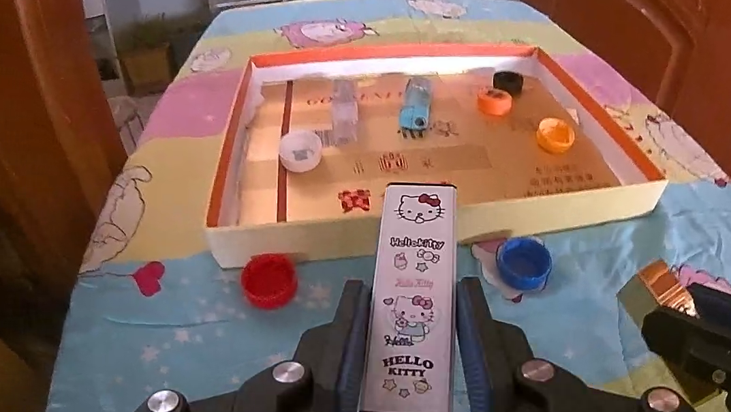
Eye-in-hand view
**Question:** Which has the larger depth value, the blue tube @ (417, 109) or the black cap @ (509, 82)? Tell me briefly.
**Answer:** The black cap.

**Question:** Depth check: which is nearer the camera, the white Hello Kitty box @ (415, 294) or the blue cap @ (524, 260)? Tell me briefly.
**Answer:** Should be the white Hello Kitty box.

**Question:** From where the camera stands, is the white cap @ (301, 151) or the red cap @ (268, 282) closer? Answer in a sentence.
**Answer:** It looks like the red cap is nearer.

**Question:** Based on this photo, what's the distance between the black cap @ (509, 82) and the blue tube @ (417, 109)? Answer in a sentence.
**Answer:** I get 4.3 in.

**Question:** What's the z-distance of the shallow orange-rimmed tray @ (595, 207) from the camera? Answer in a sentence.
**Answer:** It's roughly 9.9 in from the lens.

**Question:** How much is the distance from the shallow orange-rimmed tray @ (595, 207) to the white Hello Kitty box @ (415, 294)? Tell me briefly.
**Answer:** roughly 7.0 in

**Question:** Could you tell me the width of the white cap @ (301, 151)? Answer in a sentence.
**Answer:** I'd put it at 1.2 in.

